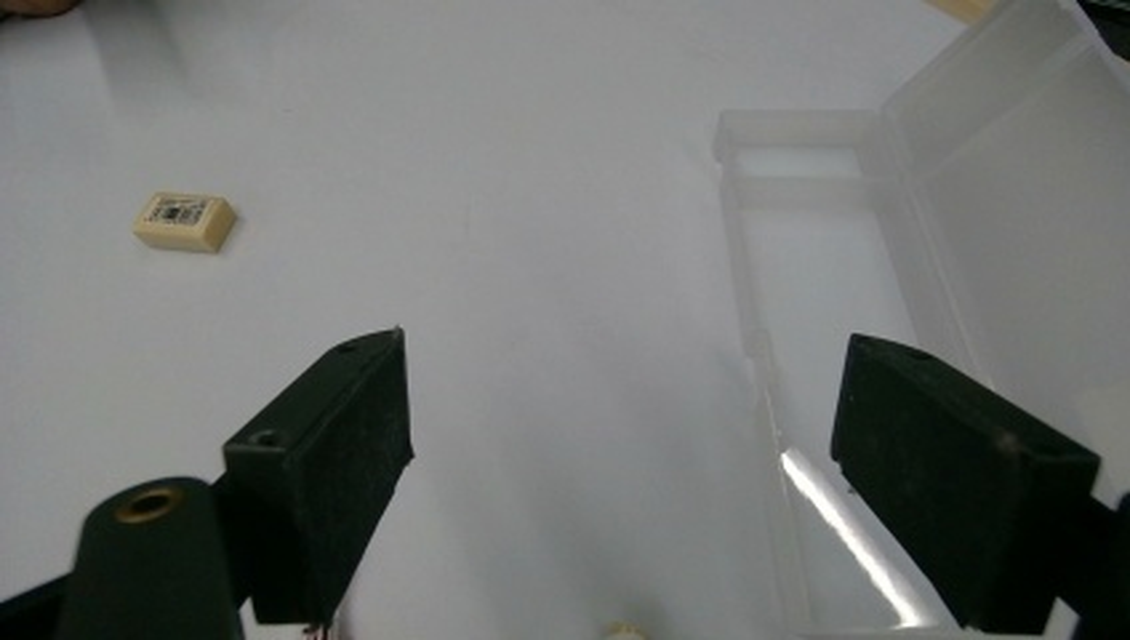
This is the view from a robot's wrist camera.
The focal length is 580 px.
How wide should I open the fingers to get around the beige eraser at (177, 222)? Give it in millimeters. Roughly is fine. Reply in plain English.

Close to 24 millimetres.

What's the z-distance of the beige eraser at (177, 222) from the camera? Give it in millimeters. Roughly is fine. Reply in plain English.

I'd estimate 245 millimetres.

